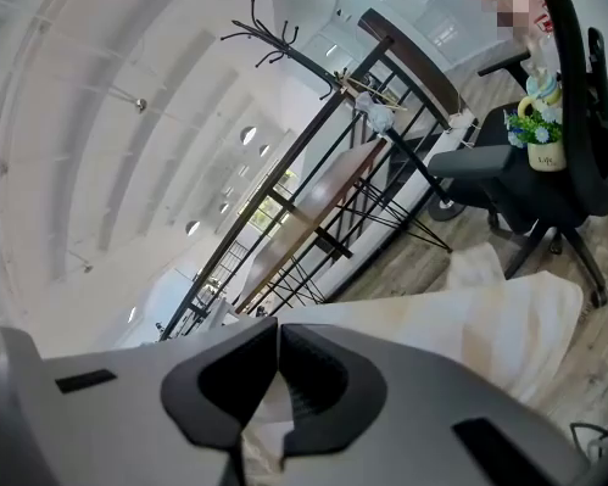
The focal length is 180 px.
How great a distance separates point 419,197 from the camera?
125.6 cm

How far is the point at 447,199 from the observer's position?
41.91 inches

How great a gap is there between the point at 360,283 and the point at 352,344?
57.89 inches

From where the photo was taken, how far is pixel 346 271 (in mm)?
1549

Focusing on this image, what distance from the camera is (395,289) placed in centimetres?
113.8

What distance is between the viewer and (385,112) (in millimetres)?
745

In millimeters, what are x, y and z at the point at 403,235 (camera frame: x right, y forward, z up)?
(758, 1343, 47)

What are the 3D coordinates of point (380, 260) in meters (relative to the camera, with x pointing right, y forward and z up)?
(0.594, 1.407, -0.135)

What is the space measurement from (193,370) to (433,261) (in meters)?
1.256

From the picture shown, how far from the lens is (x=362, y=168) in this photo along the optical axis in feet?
2.200

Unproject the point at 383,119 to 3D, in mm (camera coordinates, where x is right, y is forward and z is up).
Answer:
(398, 759, 578)

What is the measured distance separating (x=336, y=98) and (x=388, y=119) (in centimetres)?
27.2

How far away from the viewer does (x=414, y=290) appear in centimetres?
101.5

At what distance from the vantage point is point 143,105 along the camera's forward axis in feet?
4.417

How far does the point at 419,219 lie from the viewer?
4.220 feet

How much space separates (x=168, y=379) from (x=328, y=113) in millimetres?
990
